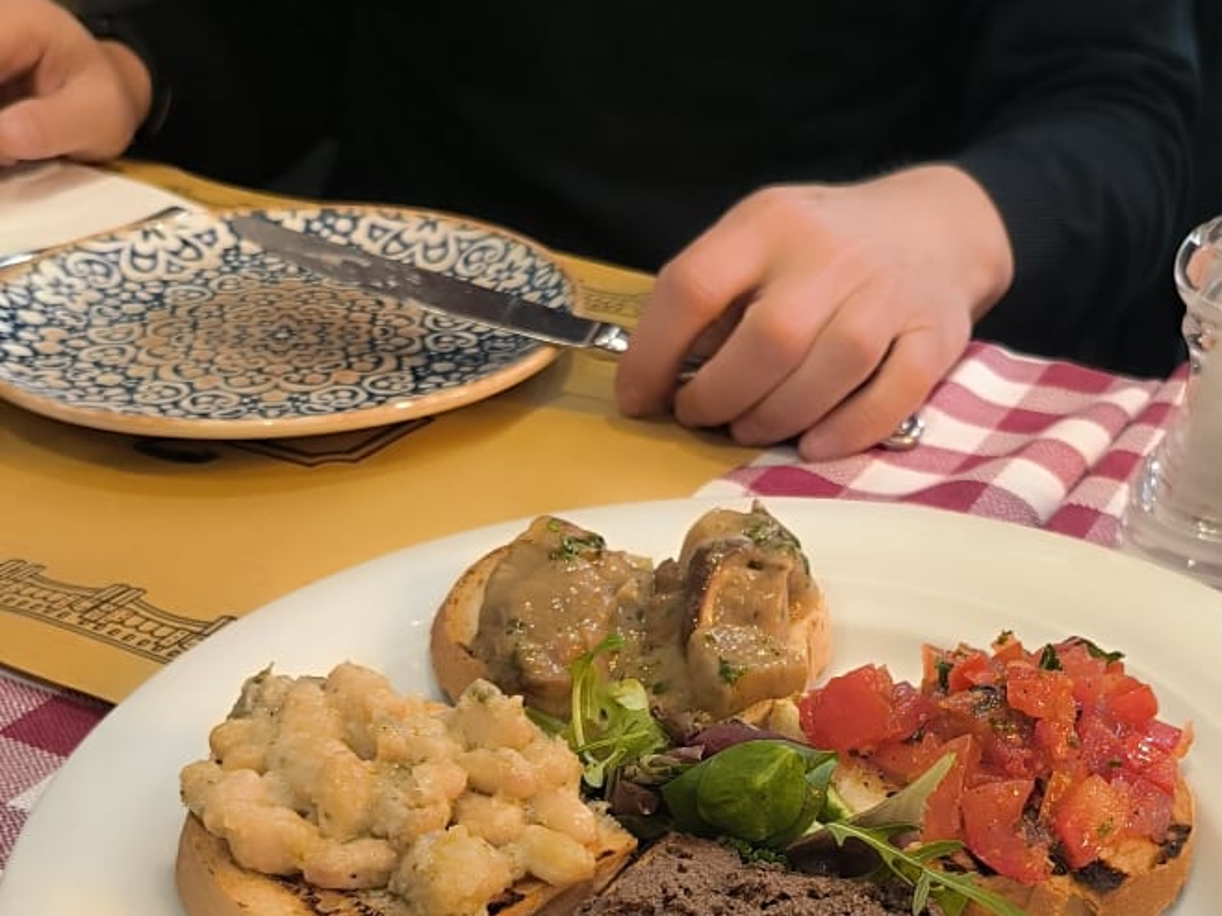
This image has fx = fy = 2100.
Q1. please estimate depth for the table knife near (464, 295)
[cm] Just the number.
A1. 61.6

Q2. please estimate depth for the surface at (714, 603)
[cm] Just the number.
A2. 45.1

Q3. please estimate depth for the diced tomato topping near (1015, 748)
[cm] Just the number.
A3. 41.8

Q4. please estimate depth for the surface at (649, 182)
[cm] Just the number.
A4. 80.9

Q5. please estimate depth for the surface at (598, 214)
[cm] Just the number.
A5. 80.3

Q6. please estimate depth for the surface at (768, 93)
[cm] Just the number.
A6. 78.8

